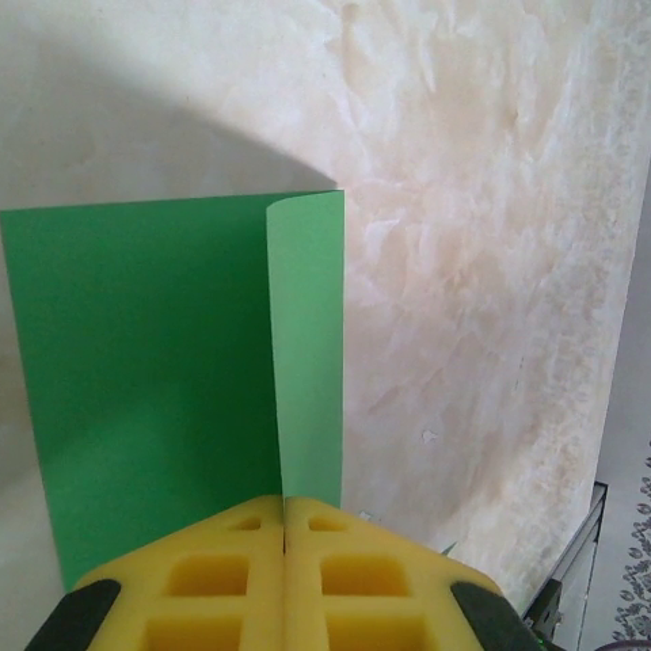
Prompt: would 3 cm of forward travel leave the gripper short of the green sheet at pixel (182, 322)
Answer yes or no.
Response: Yes

Prompt: what correction lines the end effector up with the green sheet at pixel (182, 322)? horizontal and vertical
In centimetres, please.
Response: Left by 2.3 cm, up by 2.0 cm

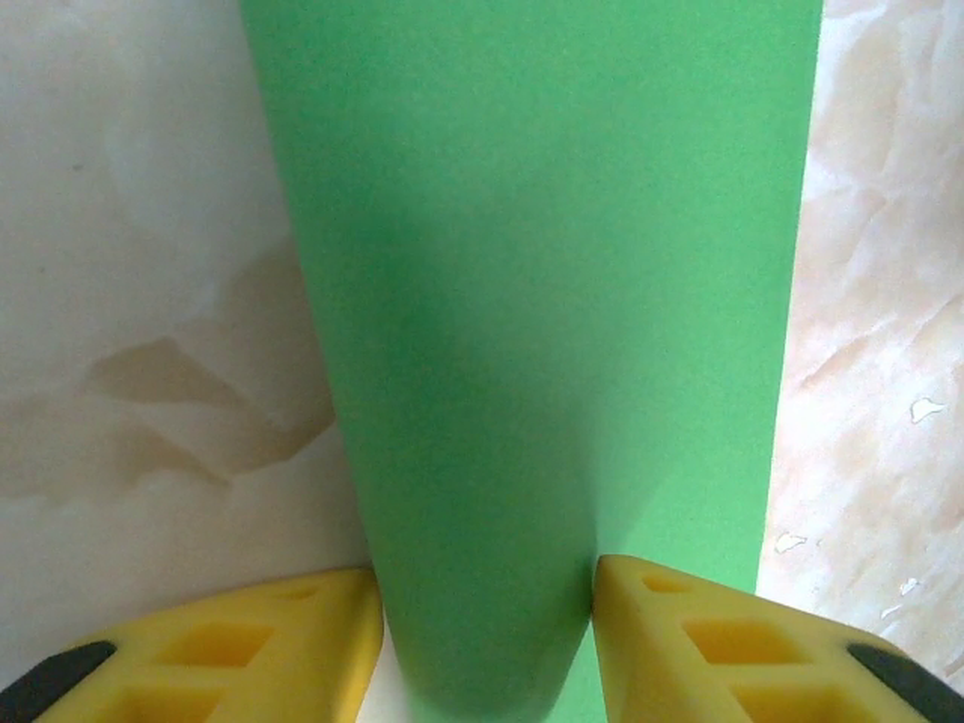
Prompt: what correction lines the end effector up with the green sheet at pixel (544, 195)? horizontal and vertical
In centimetres, please.
Response: Right by 0.8 cm, up by 5.9 cm

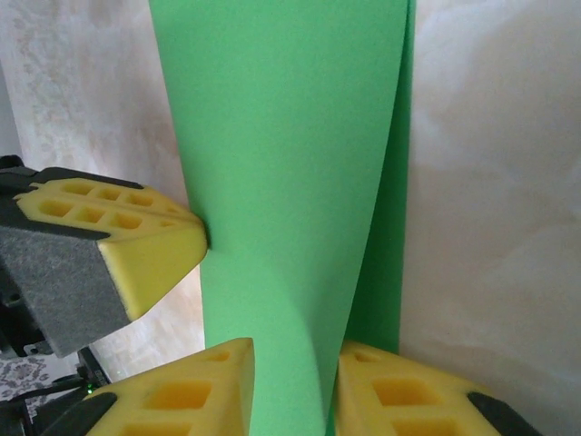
Prompt: what correction lines the end effector up with the green sheet at pixel (281, 86)? horizontal and vertical
In centimetres, please.
Response: Left by 0.3 cm, up by 6.3 cm

